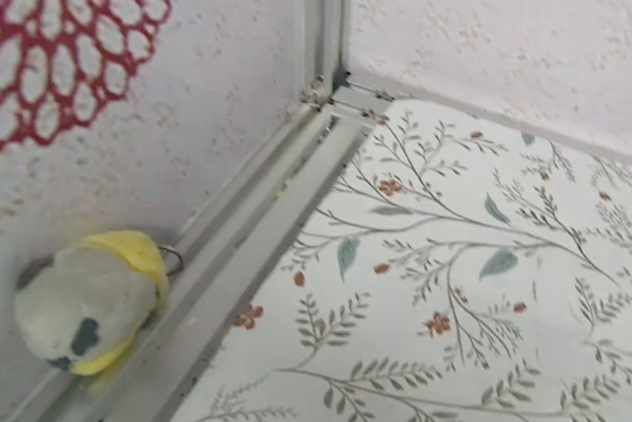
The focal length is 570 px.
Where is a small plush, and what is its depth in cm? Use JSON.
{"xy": [89, 297], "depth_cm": 28.6}
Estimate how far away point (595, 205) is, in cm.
40.1
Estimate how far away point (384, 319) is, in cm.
32.1
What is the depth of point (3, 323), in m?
0.296
